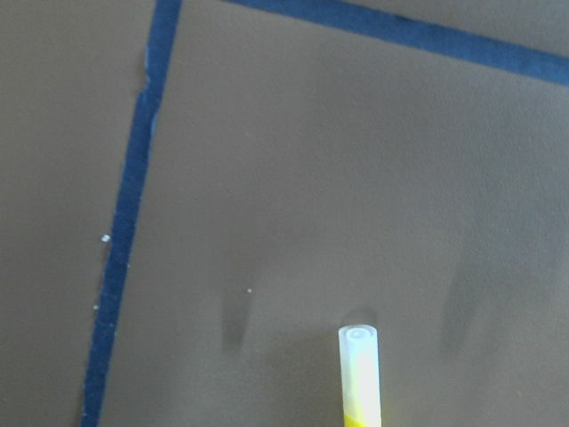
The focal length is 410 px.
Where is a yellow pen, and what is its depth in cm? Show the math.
Location: (361, 377)
Endpoints: (341, 377), (379, 375)
Size in pixels = √((379 − 341)² + (377 − 375)²) = 38 px
Physical size ≈ 1.6 cm
Distance from the camera = focal length × physical size / size in pixels = 410 × 1.6 / 38 = 17.3 cm
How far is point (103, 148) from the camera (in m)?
0.161
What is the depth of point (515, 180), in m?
0.158
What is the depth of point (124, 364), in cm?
17.6
